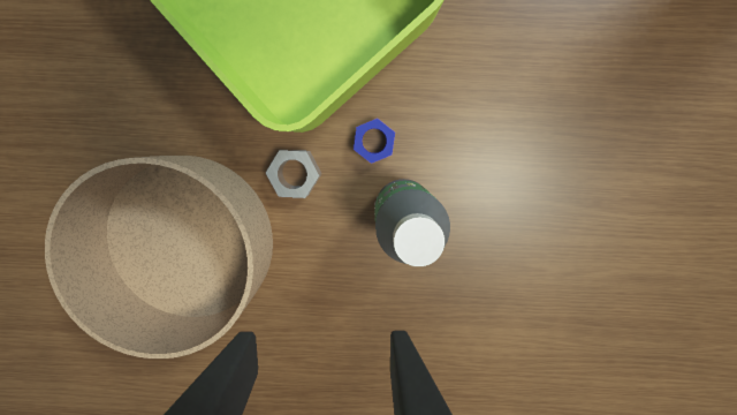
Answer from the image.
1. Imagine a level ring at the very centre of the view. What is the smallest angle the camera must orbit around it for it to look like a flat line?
80 degrees.
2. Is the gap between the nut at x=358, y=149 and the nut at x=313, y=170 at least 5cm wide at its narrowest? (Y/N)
N.
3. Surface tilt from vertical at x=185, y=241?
90 degrees.
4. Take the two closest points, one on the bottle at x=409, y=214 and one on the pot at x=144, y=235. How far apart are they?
9cm.
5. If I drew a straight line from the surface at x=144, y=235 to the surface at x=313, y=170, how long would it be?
17cm.
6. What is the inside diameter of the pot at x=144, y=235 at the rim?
15cm.
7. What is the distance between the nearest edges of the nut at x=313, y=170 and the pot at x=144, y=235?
2cm.
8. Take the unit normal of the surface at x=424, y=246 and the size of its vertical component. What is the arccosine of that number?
0 degrees.
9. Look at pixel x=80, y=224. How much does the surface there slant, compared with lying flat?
89 degrees.
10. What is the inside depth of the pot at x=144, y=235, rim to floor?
6cm.
